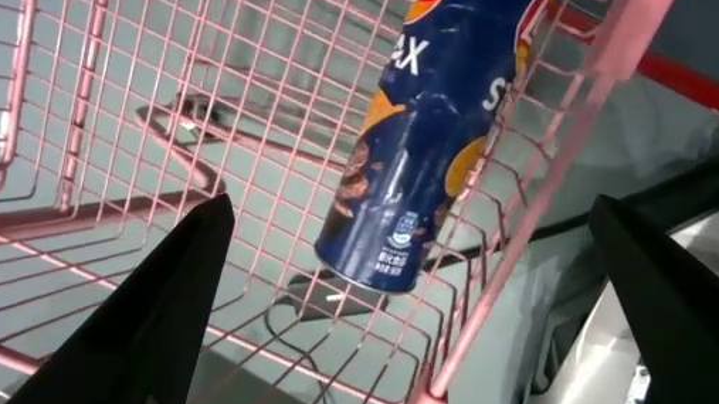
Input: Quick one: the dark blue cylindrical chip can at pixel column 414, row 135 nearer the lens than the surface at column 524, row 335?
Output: Yes.
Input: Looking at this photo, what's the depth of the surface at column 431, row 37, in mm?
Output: The z-distance from the camera to the surface at column 431, row 37 is 238 mm.
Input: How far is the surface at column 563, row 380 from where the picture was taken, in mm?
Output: From the viewpoint of this photo, the surface at column 563, row 380 is 733 mm away.
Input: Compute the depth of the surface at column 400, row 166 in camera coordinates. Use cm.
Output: The camera sees the surface at column 400, row 166 at a depth of 25 cm.
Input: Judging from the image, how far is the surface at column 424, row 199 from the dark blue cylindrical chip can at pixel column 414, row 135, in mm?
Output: Measured point to point, the surface at column 424, row 199 and the dark blue cylindrical chip can at pixel column 414, row 135 are 34 mm apart.
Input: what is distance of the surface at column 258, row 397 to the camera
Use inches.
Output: The surface at column 258, row 397 appears at a camera distance of 40 in.
